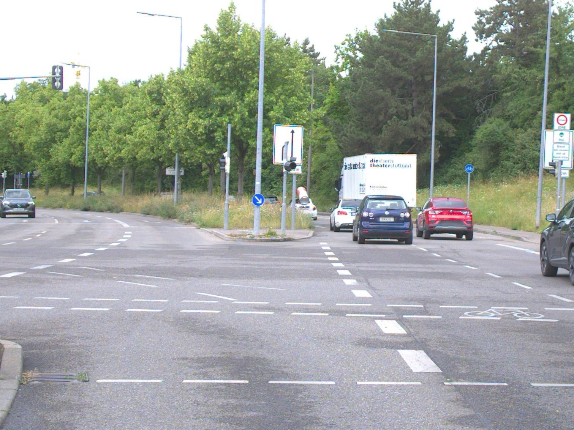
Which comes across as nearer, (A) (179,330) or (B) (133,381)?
(B) (133,381)

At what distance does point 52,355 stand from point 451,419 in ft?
14.2

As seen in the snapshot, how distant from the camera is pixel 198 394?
32.0 ft

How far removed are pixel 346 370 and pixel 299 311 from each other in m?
5.83

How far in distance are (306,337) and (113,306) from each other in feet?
14.7

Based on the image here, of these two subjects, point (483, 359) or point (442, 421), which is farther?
point (483, 359)

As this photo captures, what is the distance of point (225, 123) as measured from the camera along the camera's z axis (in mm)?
60958

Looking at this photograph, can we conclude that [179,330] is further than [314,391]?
Yes

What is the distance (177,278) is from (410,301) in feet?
19.9

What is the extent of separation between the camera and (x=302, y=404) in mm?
9315

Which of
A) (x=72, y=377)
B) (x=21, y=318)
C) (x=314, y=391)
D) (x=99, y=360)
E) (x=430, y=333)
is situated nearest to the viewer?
(x=314, y=391)

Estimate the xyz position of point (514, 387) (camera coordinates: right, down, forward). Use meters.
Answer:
(1.78, 1.34, 10.16)

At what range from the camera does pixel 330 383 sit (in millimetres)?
10348

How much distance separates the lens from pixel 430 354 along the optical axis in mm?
12191

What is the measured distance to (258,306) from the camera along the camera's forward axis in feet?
57.3

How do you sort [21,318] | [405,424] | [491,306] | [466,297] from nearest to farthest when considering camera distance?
[405,424], [21,318], [491,306], [466,297]

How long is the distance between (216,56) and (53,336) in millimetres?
50753

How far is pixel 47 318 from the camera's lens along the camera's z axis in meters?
15.3

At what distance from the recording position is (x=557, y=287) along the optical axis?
22584 mm

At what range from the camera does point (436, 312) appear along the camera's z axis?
16.7 metres

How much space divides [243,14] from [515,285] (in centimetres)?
4268

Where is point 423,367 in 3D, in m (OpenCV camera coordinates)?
(1.19, 1.32, 11.34)

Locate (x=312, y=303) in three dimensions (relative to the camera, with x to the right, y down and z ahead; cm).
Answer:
(35, 123, 1817)
